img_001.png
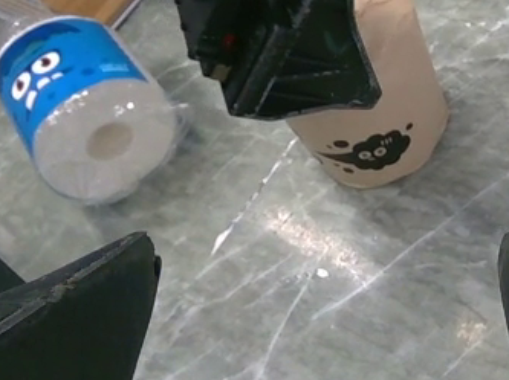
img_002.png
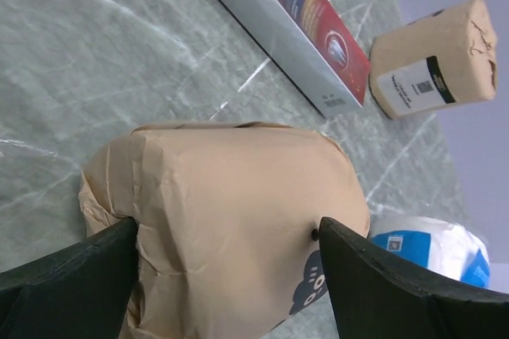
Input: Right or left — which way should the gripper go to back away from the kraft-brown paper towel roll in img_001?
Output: Left.
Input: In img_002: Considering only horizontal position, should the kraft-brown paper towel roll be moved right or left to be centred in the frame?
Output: Left.
